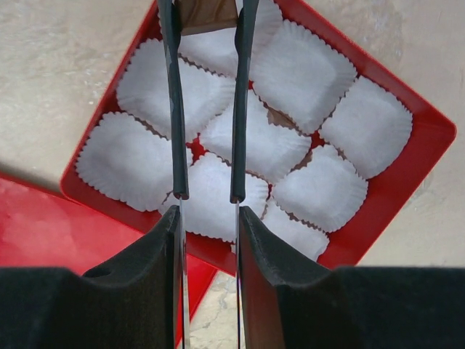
Query: In this photo, with respect to the chocolate at 207,14, does the red box at 393,185 appear left or right?
Options: left | right
Result: right
Query: If the robot picked up the chocolate at 207,14 and set it down at the red box at 393,185, would the object move farther from the camera or closer to the camera?
Options: farther | closer
Result: farther
Query: Up or down: where is the chocolate at 207,14 in the image relative to the red box at 393,185?
Options: up | down
Result: up
